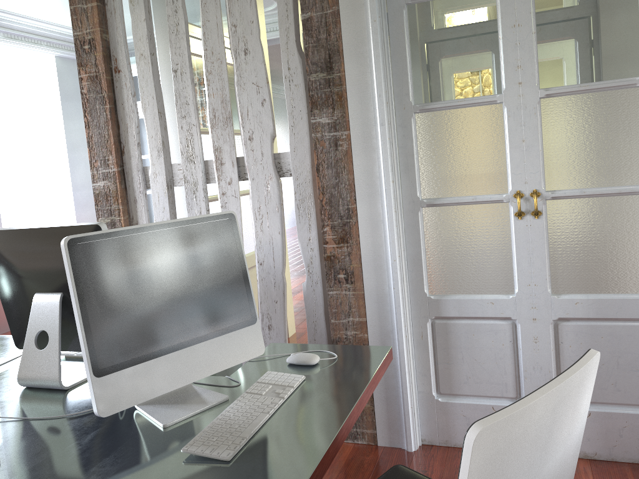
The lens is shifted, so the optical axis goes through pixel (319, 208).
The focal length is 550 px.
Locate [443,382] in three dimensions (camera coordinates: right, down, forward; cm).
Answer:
(56, 78, 249)

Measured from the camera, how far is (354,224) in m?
2.49

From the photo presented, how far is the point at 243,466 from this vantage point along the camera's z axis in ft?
3.68

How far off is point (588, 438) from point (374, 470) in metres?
0.90

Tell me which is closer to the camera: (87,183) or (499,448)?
(499,448)

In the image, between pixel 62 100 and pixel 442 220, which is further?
pixel 62 100

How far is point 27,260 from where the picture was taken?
5.55ft

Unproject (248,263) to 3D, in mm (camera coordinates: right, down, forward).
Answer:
(-506, 389, 3909)

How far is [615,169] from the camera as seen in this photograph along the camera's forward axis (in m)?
2.16

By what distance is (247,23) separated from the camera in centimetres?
260

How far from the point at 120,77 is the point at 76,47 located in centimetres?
29

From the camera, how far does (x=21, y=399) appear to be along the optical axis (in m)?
1.59

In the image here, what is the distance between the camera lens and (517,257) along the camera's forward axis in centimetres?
231

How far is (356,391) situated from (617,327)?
53.3 inches

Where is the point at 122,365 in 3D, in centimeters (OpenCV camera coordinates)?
(-46, 37, 129)

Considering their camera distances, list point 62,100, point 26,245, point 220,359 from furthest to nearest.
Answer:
point 62,100 → point 26,245 → point 220,359

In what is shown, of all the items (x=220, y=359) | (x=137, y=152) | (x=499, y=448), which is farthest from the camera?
(x=137, y=152)

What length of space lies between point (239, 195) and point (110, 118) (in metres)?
0.82

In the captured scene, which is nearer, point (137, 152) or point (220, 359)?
point (220, 359)

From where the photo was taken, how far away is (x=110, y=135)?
289 cm

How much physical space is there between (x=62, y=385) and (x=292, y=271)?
5.37m

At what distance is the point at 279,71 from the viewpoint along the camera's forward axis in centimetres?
979

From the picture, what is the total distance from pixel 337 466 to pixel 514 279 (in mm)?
1119
